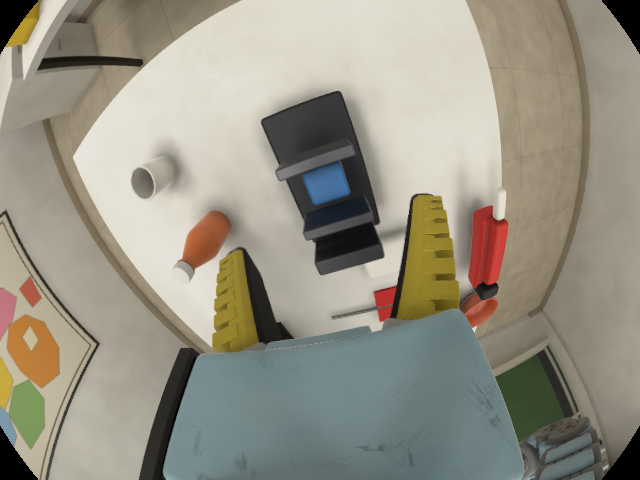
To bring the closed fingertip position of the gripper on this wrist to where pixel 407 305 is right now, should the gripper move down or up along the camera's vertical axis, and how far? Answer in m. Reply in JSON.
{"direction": "down", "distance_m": 0.020}

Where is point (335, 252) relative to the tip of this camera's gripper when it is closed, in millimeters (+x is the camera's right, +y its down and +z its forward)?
(14, 16, 144)

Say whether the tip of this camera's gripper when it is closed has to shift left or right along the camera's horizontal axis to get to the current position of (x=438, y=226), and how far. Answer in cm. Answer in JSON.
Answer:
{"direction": "right", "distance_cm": 4.6}

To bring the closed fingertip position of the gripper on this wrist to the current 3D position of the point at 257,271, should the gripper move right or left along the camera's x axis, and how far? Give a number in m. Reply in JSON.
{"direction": "left", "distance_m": 0.048}

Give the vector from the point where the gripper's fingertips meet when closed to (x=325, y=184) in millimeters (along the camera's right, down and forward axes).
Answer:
(1, -69, 133)

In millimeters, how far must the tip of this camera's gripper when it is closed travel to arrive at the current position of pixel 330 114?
211

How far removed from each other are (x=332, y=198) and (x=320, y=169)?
1.64 inches

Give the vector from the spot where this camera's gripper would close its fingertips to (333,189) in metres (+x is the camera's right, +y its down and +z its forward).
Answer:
(0.011, -0.064, 0.136)

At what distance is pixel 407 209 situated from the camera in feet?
1.309

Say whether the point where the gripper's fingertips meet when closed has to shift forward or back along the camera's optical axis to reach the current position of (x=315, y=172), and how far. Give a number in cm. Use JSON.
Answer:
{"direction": "forward", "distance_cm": 12.5}

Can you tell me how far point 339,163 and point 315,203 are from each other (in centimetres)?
6.1

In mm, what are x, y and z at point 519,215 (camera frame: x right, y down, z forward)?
(1530, -188, 1219)

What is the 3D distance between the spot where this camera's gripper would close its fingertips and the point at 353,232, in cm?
17.3

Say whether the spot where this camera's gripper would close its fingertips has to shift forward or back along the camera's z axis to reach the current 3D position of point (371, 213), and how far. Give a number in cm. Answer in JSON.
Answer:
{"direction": "forward", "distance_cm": 10.8}

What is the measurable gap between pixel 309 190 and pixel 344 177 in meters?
0.047

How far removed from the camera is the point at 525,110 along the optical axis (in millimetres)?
811

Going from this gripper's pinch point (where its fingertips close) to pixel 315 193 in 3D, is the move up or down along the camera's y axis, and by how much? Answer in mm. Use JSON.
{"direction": "up", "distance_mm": 59}

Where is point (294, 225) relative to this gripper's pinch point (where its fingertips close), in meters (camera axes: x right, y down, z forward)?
(-0.054, -0.028, 0.280)

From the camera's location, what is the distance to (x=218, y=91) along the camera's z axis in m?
0.283

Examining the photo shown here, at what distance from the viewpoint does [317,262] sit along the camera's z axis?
0.928ft
